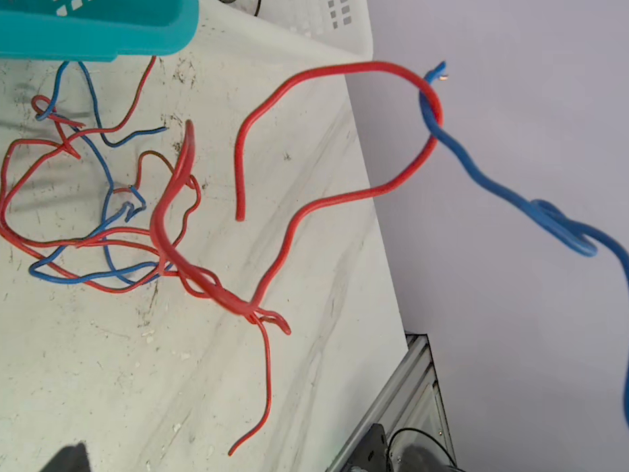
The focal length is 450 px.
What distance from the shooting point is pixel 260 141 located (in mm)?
457

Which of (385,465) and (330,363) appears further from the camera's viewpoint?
(385,465)

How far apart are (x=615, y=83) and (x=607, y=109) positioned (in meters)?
0.027

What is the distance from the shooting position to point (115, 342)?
0.291 metres

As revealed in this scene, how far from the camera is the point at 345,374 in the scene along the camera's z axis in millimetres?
543

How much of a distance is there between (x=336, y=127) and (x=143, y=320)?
1.236 ft

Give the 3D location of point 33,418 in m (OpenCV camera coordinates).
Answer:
(-0.160, 0.097, 0.242)

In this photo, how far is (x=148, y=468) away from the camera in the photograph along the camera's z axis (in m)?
0.303

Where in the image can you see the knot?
[432, 117]

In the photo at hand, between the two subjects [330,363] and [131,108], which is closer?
[131,108]

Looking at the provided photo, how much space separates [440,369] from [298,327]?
38.1 cm

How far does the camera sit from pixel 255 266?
42.6 cm

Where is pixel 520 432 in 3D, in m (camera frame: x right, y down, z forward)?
(0.297, 0.270, 0.739)

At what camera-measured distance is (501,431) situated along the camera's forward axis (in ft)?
2.472

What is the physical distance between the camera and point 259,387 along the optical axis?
1.353 feet

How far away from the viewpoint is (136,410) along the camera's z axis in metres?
0.300

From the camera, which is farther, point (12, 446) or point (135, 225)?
point (135, 225)

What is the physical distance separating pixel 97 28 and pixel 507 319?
66.1 cm
